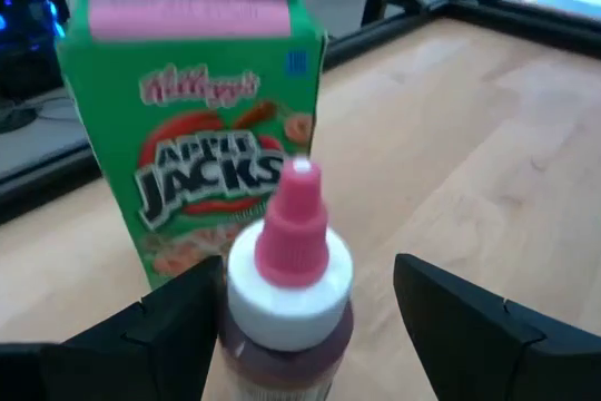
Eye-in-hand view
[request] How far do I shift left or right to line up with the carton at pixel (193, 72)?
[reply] 1.3 inches to the left, approximately.
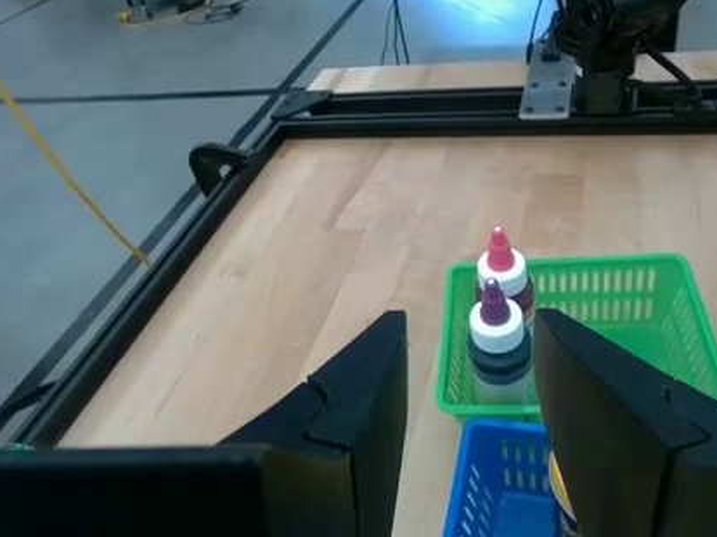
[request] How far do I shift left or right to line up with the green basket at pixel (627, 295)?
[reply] 5.1 inches to the right, approximately.
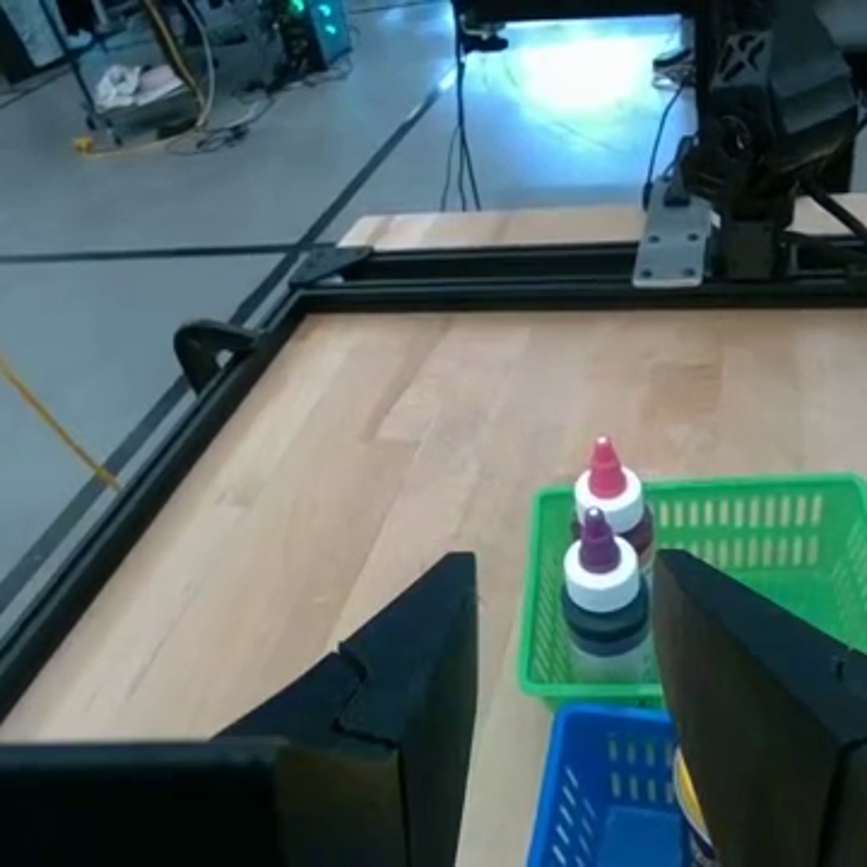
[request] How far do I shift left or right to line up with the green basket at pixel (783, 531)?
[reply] 5.1 inches to the right, approximately.
